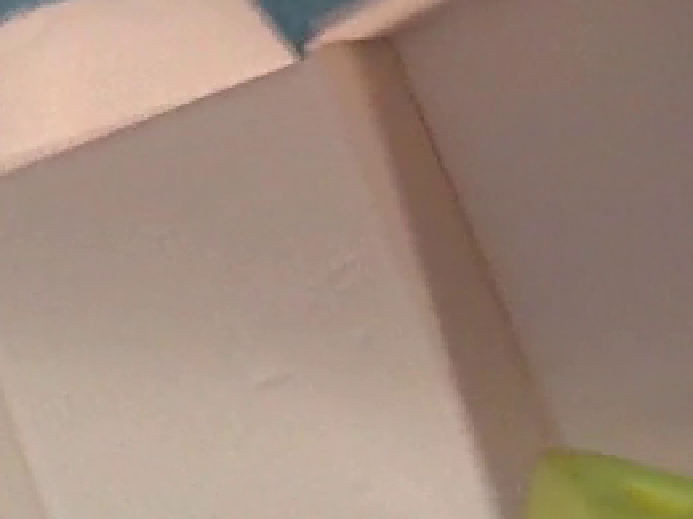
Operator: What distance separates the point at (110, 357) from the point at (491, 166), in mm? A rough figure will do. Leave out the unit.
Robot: 119
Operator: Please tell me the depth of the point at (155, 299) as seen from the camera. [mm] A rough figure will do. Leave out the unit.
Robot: 254
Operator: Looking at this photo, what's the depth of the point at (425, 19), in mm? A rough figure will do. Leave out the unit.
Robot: 295
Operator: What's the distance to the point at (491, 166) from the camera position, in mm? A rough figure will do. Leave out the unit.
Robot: 298
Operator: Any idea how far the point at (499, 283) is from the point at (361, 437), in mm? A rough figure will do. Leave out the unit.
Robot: 66
